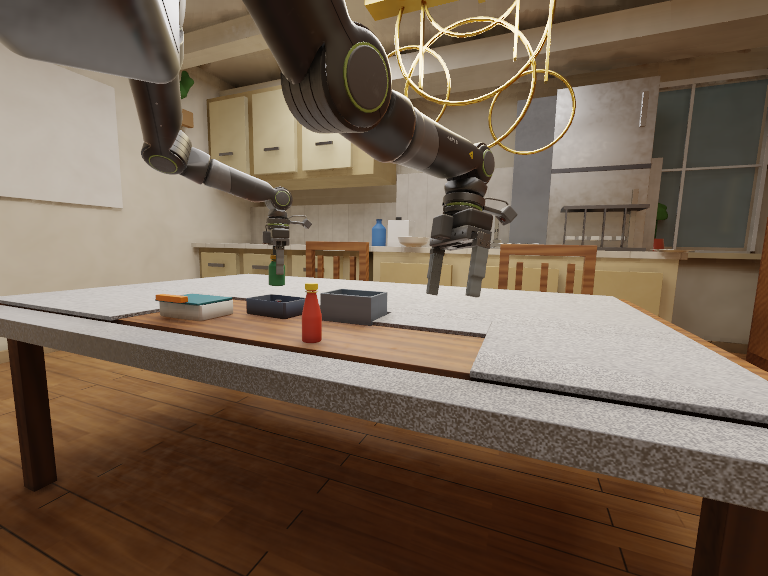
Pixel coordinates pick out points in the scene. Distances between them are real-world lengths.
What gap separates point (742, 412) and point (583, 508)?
3.490 feet

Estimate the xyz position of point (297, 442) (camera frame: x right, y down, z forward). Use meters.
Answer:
(-0.412, 0.735, 1.636)

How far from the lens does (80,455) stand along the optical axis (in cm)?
150.6

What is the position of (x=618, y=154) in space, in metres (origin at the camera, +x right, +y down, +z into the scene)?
(2.010, -1.144, 2.945)

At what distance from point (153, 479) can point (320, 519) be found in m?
0.720

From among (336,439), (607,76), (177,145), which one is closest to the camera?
(177,145)

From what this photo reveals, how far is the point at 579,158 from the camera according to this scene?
10.026 ft

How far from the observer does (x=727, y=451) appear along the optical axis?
0.385 metres

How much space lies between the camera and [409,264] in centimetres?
317.2

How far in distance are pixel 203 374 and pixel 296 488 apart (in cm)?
88.9

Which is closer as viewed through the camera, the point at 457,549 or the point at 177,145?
the point at 177,145

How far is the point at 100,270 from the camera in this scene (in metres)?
3.221

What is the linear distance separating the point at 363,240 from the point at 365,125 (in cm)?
396.6

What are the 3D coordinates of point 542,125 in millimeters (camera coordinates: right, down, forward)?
(1447, -1484, 3138)

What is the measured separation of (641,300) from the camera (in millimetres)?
2526

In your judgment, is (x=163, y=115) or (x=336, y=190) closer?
(x=163, y=115)

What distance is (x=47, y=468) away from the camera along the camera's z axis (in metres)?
1.314

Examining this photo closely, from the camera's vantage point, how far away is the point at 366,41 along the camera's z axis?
0.321 meters

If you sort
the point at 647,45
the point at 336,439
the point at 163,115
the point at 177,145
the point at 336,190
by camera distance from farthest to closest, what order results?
the point at 336,190
the point at 647,45
the point at 336,439
the point at 177,145
the point at 163,115

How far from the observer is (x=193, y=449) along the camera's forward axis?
156.5 centimetres

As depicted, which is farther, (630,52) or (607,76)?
(607,76)

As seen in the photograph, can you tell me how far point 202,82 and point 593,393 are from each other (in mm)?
5058

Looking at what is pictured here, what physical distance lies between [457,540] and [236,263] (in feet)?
11.711
